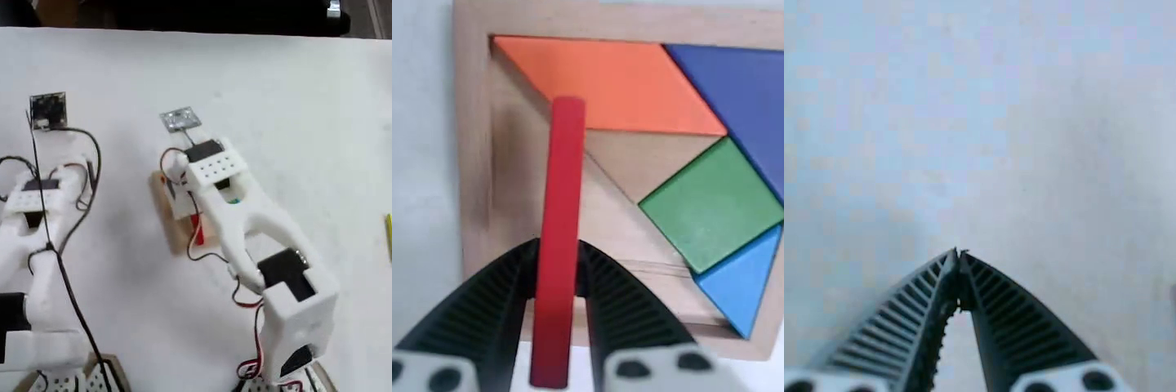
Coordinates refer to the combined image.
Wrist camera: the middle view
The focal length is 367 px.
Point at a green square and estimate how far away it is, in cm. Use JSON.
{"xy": [714, 204], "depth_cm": 12.1}
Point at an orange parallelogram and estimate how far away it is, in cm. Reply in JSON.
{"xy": [617, 77], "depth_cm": 10.9}
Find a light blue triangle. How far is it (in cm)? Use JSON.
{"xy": [740, 278], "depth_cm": 13.0}
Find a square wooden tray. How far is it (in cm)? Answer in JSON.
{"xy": [472, 147], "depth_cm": 12.5}
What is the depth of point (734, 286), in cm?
13.1
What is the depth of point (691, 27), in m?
0.10
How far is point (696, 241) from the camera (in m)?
0.12
